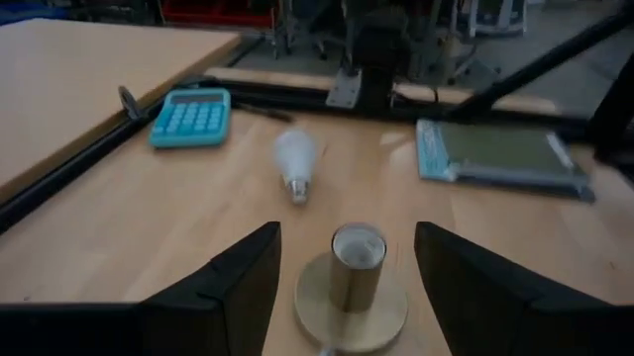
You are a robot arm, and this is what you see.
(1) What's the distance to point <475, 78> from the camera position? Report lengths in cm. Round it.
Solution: 266 cm
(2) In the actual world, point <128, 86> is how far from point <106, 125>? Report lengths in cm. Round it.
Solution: 15 cm
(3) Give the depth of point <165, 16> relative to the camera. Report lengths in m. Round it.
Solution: 2.88 m
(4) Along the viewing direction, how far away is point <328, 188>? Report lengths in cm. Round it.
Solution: 41 cm
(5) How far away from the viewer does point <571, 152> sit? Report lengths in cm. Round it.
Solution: 49 cm
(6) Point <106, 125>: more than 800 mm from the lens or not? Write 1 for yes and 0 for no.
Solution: 0
